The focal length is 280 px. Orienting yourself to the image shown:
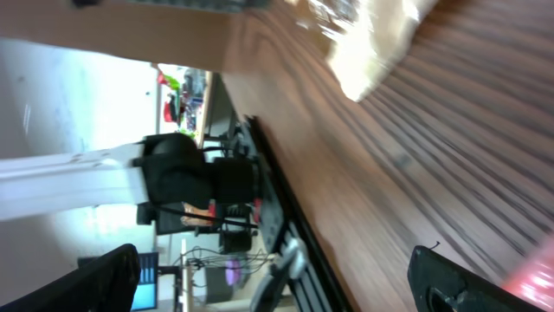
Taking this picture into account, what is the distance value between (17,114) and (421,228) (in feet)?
10.397

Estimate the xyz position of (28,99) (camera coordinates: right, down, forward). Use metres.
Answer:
(-2.046, -0.466, 2.311)

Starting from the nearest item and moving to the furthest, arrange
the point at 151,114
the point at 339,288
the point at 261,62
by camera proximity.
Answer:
the point at 339,288 → the point at 261,62 → the point at 151,114

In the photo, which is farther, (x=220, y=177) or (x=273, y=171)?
(x=273, y=171)

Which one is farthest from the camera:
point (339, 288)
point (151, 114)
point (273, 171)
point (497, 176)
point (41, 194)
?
point (151, 114)

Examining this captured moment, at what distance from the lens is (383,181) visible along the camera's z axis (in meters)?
0.201

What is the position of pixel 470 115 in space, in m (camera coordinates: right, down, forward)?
(0.102, -0.021, 0.144)

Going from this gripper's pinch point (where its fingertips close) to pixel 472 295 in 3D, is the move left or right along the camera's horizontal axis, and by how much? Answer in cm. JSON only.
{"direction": "right", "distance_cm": 4.7}

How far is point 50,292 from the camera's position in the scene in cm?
6.1

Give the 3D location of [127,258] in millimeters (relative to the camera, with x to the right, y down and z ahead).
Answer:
(-46, 32, 87)

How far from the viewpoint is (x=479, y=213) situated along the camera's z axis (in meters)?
0.138

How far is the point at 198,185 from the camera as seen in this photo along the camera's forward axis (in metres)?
0.308

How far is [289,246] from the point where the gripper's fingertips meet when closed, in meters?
0.196

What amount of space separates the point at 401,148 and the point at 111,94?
2.726m

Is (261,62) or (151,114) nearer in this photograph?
(261,62)

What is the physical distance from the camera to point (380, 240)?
201mm

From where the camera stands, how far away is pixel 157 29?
0.735m

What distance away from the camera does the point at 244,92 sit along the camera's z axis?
1.896 ft

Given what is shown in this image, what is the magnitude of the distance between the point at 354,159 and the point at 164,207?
0.215m

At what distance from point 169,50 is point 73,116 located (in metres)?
2.230

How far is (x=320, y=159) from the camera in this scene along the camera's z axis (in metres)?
0.283

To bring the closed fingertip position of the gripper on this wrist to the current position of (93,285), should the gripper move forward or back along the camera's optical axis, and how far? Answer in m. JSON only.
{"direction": "back", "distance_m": 0.024}

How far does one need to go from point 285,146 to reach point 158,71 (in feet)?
7.425

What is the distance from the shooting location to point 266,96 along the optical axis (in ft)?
1.468

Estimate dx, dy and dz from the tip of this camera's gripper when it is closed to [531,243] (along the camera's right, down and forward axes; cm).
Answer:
(11.0, 0.3, 2.4)

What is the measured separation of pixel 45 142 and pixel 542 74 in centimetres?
322.8

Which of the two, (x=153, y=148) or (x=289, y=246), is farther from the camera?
(x=153, y=148)
